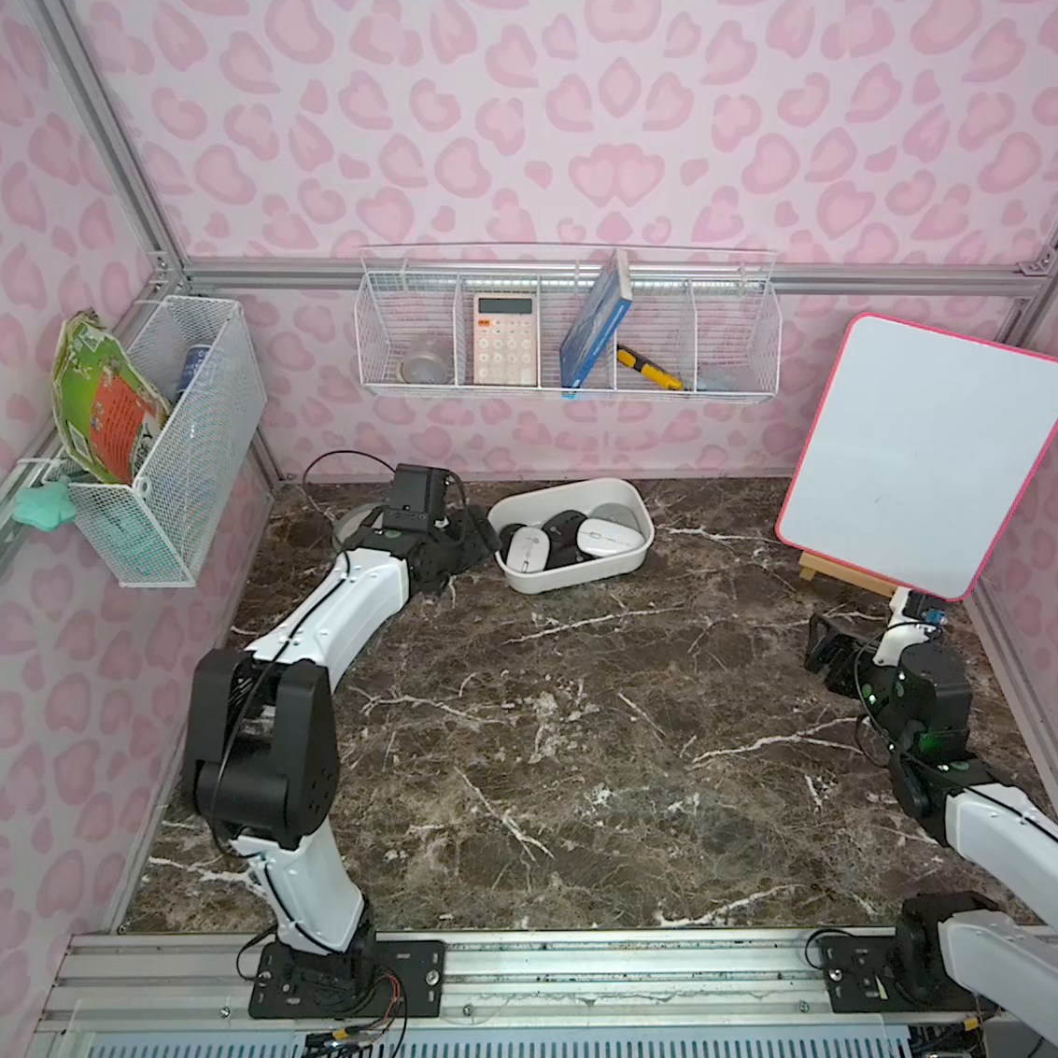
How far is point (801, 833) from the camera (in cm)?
84.7
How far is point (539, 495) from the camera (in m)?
1.11
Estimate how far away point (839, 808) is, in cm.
86.6
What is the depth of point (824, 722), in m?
0.94
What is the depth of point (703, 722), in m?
0.94
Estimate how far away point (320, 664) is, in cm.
51.6
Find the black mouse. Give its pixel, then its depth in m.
(561, 529), 1.114 m
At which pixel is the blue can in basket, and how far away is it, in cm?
(195, 354), 89.5 cm
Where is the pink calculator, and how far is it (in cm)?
(504, 322), 96.2 cm
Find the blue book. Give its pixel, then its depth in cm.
(598, 320), 90.7 cm
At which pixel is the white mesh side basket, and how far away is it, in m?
(161, 529), 0.744 m
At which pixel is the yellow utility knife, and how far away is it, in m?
(647, 369), 0.996 m
